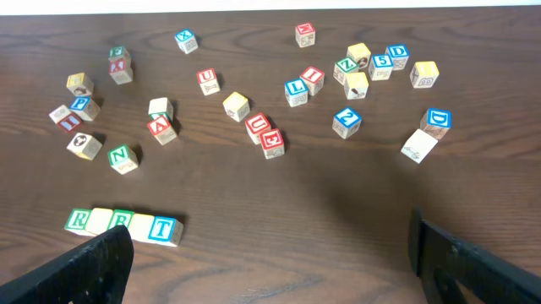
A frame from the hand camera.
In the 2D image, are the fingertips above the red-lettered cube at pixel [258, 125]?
no
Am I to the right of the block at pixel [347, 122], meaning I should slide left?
no
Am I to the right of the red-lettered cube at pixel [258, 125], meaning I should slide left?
yes
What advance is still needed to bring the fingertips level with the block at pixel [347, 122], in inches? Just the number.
12.3
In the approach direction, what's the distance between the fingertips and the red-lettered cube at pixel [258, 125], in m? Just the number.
0.321
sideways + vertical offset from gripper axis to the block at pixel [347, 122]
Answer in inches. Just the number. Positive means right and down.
[4.5, 2.3]
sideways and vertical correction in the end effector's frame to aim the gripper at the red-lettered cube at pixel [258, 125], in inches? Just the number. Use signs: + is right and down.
[-0.7, 2.6]
